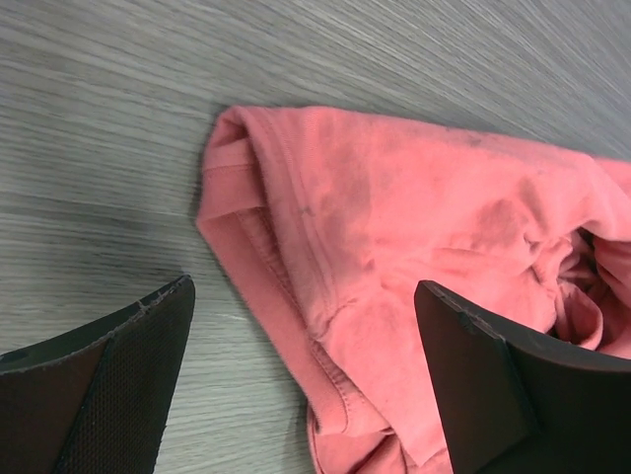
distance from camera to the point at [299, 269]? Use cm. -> Depth: 15.8 cm.
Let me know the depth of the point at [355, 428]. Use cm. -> Looks like 19.2 cm.
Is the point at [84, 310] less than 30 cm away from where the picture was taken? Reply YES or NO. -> YES
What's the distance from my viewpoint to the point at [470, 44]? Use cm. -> 22.0 cm or so.
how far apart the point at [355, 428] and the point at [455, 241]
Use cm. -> Estimated: 11.2 cm.
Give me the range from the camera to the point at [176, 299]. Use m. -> About 0.127 m from the camera.
